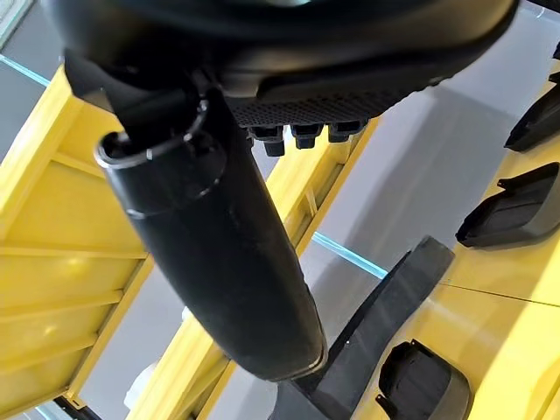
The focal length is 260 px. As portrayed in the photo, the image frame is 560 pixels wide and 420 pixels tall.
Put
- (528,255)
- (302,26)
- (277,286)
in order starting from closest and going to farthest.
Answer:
(302,26) < (277,286) < (528,255)

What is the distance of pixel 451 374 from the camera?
0.415 metres

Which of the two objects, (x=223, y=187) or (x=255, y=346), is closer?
(x=223, y=187)

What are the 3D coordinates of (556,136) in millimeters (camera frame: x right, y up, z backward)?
(555, 163, -524)

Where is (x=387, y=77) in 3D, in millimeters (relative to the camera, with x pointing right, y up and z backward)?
(21, 28, -53)

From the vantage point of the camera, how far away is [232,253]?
0.062 meters

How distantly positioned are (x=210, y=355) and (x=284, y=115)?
377 mm

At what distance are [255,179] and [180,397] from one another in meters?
0.396

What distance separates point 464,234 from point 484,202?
0.263 ft

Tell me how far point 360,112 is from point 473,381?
538 millimetres

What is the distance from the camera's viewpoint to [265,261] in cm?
6.7

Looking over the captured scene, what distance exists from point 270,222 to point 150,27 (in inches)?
1.74

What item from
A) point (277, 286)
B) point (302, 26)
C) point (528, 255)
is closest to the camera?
point (302, 26)

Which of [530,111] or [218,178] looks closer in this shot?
[218,178]

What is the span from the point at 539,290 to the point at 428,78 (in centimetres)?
49.6

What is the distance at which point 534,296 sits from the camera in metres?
0.383

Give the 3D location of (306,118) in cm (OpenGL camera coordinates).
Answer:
(0.7, 2.7, -7.3)

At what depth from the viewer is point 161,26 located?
0.138 feet

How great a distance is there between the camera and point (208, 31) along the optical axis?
0.043 metres

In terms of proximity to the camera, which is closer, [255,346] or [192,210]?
[192,210]

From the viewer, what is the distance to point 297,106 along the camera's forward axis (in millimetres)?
65

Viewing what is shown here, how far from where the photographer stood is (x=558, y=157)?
1.613 feet

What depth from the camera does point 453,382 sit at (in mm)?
392
